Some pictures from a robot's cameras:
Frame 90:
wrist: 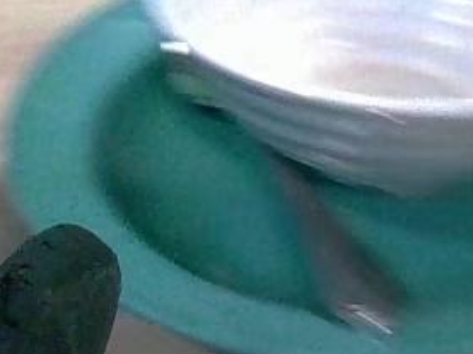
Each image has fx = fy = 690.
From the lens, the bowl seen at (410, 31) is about 0.250m away.
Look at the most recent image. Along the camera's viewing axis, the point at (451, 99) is 0.235m out.
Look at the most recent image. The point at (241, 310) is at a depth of 0.163m.
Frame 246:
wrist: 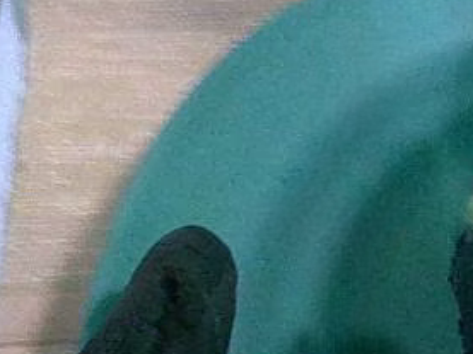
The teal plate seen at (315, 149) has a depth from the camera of 0.147m.
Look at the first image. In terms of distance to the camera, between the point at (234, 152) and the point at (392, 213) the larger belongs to the point at (234, 152).
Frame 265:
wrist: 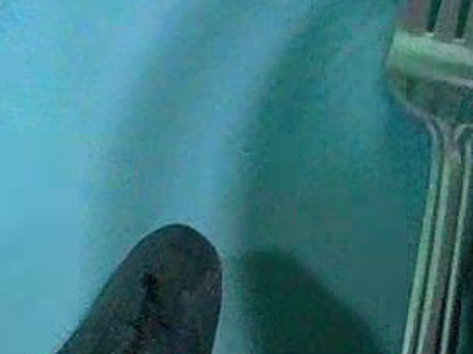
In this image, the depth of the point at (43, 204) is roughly 0.108m.
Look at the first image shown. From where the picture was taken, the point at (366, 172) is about 0.183m away.
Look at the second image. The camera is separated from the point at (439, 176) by 0.154m.
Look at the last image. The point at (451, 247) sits 0.105m from the camera.
